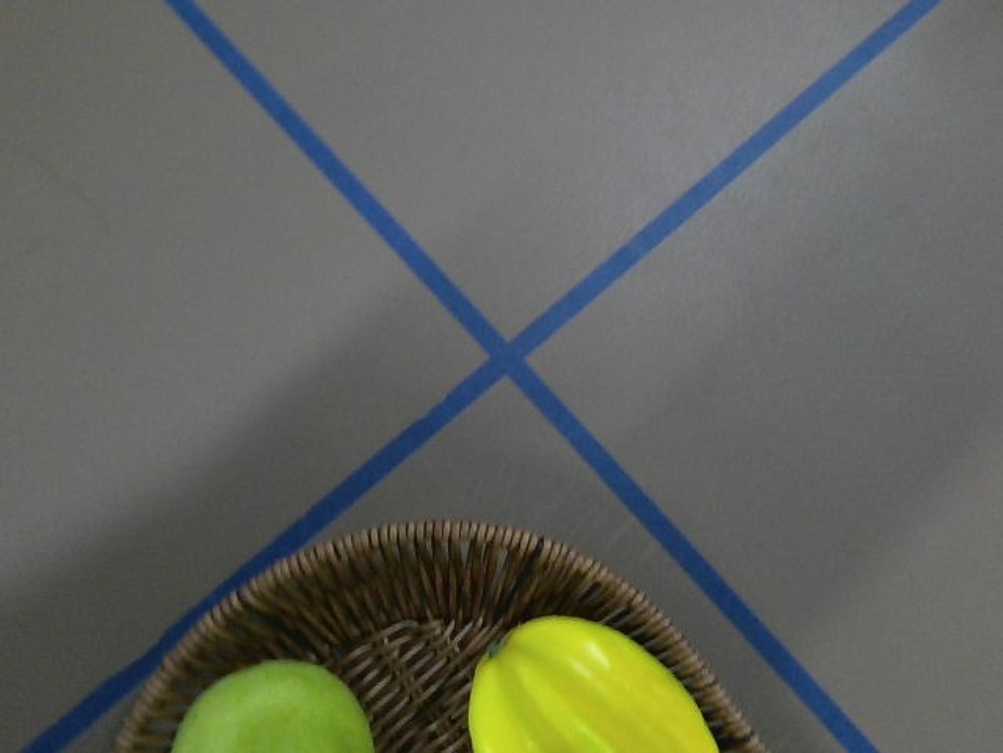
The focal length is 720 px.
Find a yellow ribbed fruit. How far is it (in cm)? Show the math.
Position in the image: (566, 686)
Endpoints: (474, 684), (680, 684)
Span in the image = 680 - 474 = 206 px
Real span: about 6.6 cm
Depth = focal length * real span / span in the image = 720 * 6.6 / 206 = 23.1 cm
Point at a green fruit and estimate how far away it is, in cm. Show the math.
Position in the image: (290, 706)
Endpoints: (191, 706), (359, 706)
Span in the image = 359 - 191 = 168 px
Real span: about 4.9 cm
Depth = focal length * real span / span in the image = 720 * 4.9 / 168 = 21.0 cm
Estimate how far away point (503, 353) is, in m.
0.297
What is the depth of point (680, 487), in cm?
29.8
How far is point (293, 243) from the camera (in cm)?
29.7
